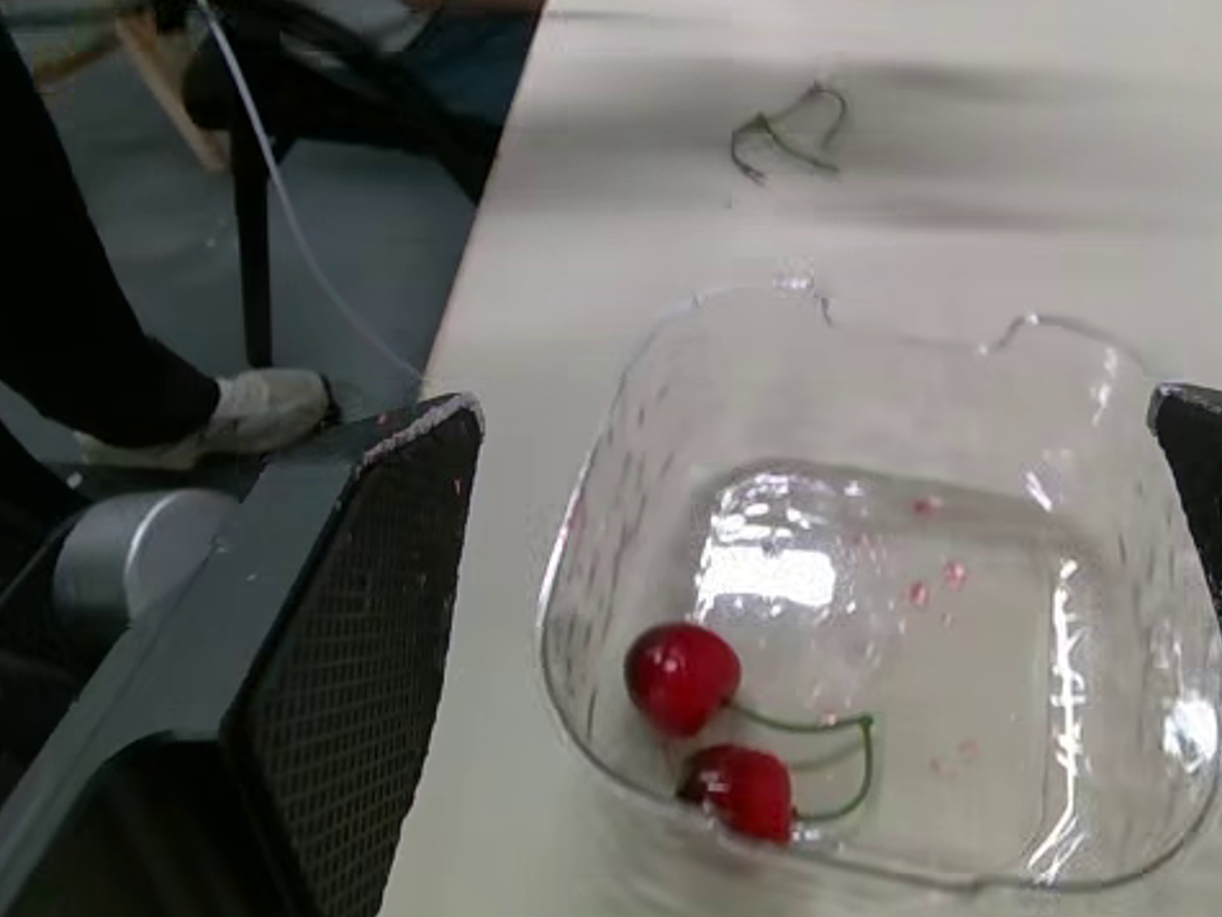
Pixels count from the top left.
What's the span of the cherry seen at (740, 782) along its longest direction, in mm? About 28 mm, I think.
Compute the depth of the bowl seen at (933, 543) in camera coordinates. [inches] Approximately 12.4 in.
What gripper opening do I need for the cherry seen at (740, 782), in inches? Somewhere near 0.7 in.
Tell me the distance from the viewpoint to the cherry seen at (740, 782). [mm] It's 251 mm away.
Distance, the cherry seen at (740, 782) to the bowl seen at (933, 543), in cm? Close to 10.0 cm.
